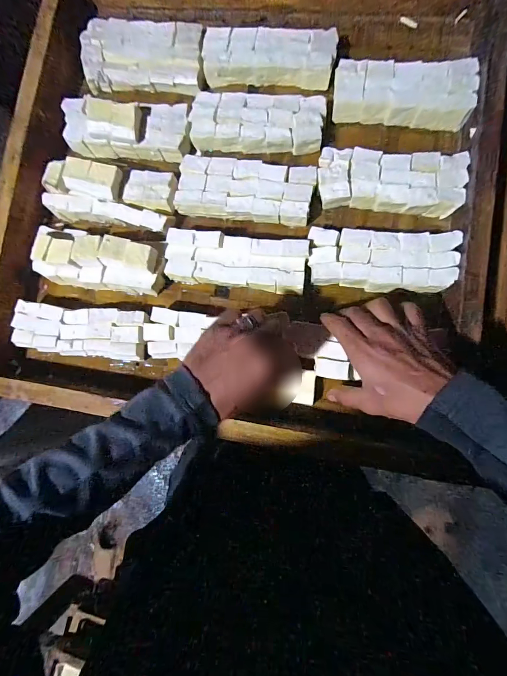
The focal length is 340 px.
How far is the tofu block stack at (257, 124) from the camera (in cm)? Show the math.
Edge pixels: (188, 121), (323, 127)
Physical size ~ 17.5 cm
Size in the image = sqrt((323 - 188)**2 + (127 - 121)**2) = 135 px
Distance = focal length * physical size / size in the image = 340 * 17.5 / 135 = 44.1 cm
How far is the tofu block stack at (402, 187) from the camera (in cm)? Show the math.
Edge pixels: (317, 177), (468, 183)
Physical size ~ 18.3 cm
Size in the image = sqrt((468 - 317)**2 + (183 - 177)**2) = 151 px
Distance = focal length * physical size / size in the image = 340 * 18.3 / 151 = 41.2 cm
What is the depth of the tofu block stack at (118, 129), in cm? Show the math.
Edge pixels: (65, 124), (188, 136)
Physical size ~ 16.8 cm
Size in the image = sqrt((188 - 65)**2 + (136 - 124)**2) = 124 px
Distance = focal length * physical size / size in the image = 340 * 16.8 / 124 = 46.1 cm
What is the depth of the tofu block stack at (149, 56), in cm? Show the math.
Edge pixels: (80, 55), (201, 58)
Physical size ~ 16.9 cm
Size in the image = sqrt((201 - 80)**2 + (58 - 55)**2) = 121 px
Distance = focal length * physical size / size in the image = 340 * 16.9 / 121 = 47.5 cm
